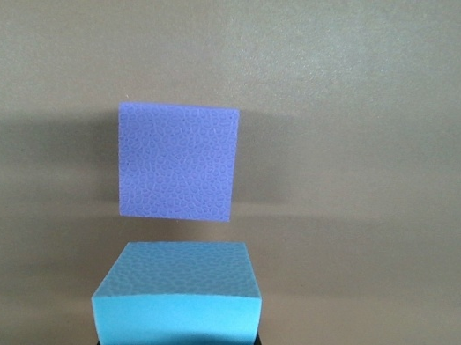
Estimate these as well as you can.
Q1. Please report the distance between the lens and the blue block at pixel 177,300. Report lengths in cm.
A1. 11.9 cm

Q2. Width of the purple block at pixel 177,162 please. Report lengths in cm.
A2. 5.9 cm

